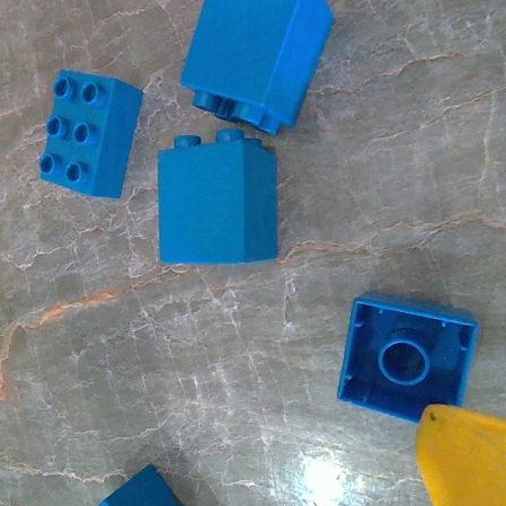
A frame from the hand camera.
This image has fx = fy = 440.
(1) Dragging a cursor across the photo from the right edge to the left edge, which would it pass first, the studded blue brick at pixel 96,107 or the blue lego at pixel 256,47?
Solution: the blue lego
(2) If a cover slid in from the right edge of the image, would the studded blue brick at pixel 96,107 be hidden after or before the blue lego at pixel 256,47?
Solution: after
